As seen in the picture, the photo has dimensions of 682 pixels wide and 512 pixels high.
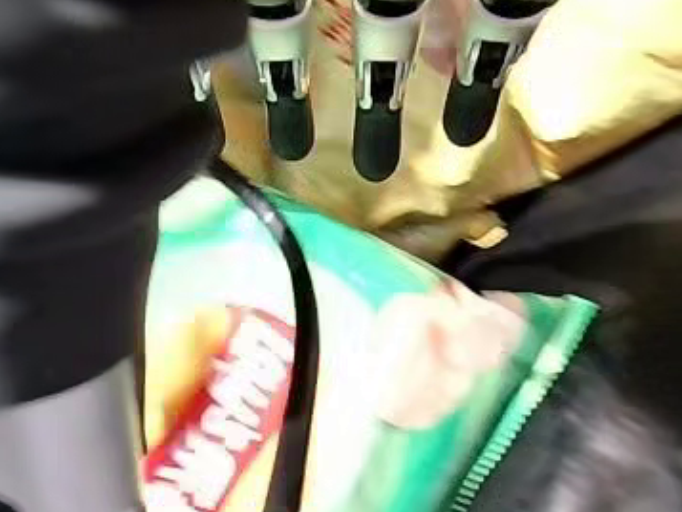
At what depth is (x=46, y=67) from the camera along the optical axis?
45mm

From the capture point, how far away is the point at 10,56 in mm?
43

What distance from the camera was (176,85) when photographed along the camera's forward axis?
0.06 meters

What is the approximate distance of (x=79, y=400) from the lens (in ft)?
0.22

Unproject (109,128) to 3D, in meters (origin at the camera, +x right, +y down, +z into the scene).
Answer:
(-0.020, -0.011, 0.052)

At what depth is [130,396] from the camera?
7.2 cm

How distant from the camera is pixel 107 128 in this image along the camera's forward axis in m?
0.05

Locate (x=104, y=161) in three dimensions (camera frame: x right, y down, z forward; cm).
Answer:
(-2.1, -0.9, 5.3)

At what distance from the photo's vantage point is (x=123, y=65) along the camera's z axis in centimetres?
4.9

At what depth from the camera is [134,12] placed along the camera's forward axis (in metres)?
0.05

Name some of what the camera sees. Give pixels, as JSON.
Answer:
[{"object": "green bag", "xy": [337, 436]}]
